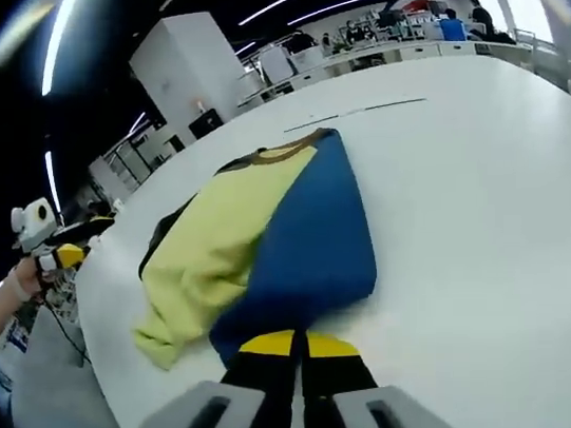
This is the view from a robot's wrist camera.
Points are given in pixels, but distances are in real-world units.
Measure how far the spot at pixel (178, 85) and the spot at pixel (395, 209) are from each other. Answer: approx. 308.6 cm
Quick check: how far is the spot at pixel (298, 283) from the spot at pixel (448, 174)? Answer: approx. 15.7 cm
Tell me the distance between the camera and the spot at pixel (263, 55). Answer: approx. 190.5 cm
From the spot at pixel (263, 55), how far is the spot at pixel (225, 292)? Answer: approx. 247.5 cm
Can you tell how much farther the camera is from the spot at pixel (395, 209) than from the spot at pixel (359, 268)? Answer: approx. 4.3 cm
